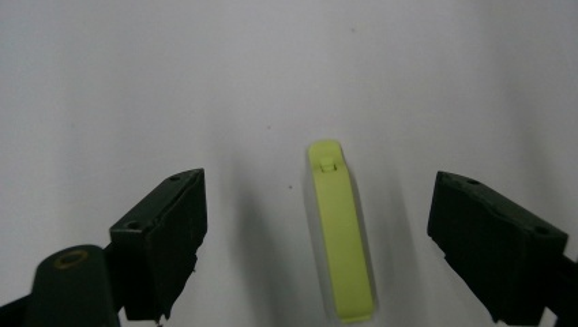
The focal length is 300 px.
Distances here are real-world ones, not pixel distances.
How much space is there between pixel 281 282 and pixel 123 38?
0.127 m

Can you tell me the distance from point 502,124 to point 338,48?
0.074 m

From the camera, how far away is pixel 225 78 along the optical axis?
0.419 feet

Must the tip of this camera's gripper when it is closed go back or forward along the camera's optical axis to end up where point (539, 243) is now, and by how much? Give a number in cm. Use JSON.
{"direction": "back", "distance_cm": 5.3}

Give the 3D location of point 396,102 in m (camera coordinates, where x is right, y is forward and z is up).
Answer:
(0.045, 0.123, 0.025)

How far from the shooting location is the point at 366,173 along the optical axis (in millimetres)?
118

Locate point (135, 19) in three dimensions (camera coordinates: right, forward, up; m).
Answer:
(-0.070, 0.134, 0.066)

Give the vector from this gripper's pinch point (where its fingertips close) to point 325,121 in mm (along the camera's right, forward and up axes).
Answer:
(6, 10, 24)

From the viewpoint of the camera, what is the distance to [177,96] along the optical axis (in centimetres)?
12.7

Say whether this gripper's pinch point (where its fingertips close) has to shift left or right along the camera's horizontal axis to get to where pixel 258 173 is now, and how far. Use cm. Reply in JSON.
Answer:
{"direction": "left", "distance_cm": 2.1}

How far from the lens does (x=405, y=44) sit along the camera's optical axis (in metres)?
0.127

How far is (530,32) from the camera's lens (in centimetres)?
12.5

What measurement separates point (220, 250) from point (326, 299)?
45 millimetres

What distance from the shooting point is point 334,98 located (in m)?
0.124

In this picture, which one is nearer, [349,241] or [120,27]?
[349,241]

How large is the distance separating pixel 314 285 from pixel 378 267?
2.5 cm

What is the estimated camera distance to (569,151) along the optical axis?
116 mm

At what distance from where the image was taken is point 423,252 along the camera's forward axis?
0.366ft

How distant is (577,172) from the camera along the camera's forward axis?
0.377ft

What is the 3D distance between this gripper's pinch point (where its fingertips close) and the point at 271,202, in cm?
1.9

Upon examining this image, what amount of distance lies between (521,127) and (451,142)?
0.094 feet

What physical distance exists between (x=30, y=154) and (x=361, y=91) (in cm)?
14.4

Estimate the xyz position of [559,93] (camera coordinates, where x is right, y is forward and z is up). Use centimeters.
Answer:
(11.1, 12.0, 2.9)
